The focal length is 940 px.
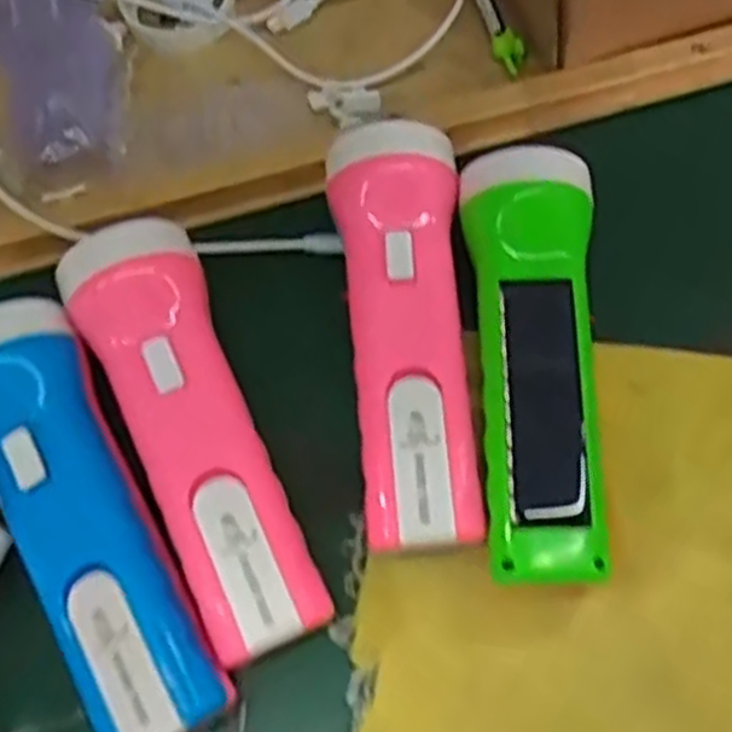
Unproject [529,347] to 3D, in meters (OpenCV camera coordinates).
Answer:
(0.060, -0.007, 0.344)

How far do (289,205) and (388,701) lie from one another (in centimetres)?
20.1

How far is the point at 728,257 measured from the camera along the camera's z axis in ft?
1.524

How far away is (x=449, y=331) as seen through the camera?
0.350 meters

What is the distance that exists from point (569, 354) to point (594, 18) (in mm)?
144

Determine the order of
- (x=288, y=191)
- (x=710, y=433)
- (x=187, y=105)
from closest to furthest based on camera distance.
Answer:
(x=710, y=433), (x=288, y=191), (x=187, y=105)

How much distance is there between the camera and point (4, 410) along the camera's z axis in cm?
34.6

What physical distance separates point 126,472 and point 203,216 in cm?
12.2

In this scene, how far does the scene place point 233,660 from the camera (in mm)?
321

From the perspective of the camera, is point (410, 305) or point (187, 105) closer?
point (410, 305)

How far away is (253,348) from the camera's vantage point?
40.8cm

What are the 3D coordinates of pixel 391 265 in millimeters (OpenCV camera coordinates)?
(10, -38, 352)

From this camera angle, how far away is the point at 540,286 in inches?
13.87

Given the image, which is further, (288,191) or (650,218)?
(650,218)

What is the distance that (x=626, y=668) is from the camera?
1.084ft

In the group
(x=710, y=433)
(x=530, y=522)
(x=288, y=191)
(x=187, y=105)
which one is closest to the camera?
(x=530, y=522)

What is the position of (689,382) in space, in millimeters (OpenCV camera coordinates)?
(127, 6, 366)

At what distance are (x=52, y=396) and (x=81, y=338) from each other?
0.081 feet

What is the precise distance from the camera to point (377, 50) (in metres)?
0.449

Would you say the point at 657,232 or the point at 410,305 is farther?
the point at 657,232

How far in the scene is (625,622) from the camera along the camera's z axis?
33.6cm

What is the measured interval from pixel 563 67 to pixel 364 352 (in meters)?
0.164

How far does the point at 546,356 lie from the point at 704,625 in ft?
0.362
